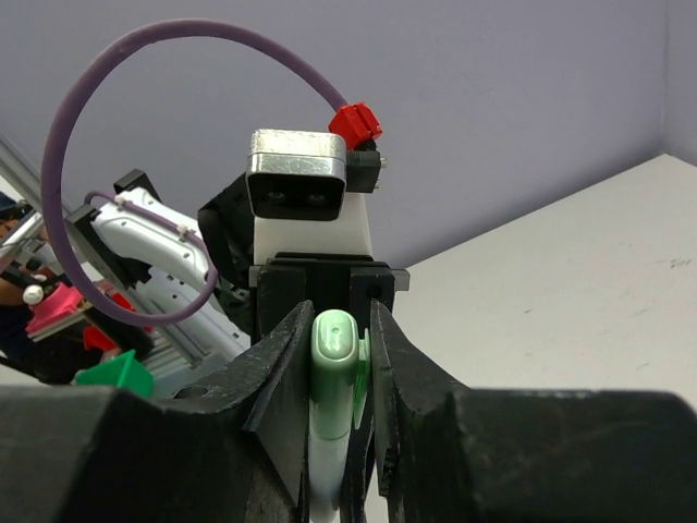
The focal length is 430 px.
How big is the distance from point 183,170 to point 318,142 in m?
0.596

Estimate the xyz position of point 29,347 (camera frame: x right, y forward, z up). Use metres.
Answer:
(-0.969, 1.253, -0.259)

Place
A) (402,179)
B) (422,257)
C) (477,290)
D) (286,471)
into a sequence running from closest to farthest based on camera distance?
(286,471) → (477,290) → (402,179) → (422,257)

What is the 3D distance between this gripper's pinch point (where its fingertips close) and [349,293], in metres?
0.052

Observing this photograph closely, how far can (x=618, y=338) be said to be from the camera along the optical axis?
1.825 ft

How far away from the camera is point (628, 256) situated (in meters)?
0.650

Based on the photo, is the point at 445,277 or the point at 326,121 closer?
the point at 326,121

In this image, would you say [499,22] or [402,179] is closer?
[499,22]

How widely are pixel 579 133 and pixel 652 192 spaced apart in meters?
0.161

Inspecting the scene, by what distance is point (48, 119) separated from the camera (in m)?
0.629

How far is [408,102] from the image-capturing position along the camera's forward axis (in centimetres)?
70.1

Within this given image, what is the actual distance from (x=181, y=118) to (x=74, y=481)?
718mm

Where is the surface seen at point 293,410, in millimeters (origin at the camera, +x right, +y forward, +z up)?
(-15, 102, -36)

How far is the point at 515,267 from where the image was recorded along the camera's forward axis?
2.384ft

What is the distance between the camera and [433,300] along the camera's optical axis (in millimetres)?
747

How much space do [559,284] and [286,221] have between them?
0.573 meters

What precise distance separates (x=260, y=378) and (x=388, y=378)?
0.025 meters

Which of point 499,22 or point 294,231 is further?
point 499,22

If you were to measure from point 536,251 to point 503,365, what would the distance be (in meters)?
0.240

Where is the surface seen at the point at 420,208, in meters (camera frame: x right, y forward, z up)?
(0.120, 0.810, 0.096)

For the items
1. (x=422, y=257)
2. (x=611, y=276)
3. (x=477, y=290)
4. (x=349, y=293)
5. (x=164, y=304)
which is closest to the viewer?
(x=349, y=293)

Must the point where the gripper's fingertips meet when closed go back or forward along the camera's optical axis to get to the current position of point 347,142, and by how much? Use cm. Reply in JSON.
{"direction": "forward", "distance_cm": 5.3}

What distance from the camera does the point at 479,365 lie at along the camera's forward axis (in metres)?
0.609

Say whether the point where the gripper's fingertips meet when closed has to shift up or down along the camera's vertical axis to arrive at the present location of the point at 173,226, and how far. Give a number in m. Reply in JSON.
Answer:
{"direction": "up", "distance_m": 0.050}

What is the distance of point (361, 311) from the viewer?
19.8cm

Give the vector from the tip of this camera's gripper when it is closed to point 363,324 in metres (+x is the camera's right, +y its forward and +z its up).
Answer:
(0.008, 0.049, -0.011)

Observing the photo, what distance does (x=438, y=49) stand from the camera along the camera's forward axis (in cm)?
66.4
